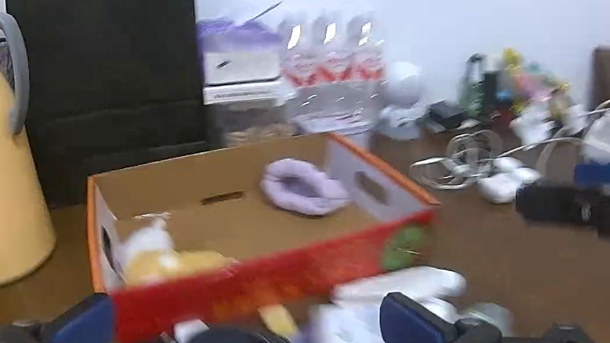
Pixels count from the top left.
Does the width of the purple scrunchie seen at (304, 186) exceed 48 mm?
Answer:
yes
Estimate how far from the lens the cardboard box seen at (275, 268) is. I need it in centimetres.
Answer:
36.0
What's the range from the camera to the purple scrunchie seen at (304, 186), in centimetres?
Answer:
51.4
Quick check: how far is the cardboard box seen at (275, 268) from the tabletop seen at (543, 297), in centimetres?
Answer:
28.3
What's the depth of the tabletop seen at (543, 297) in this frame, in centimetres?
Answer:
36.1
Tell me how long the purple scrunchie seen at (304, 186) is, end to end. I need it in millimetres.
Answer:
108
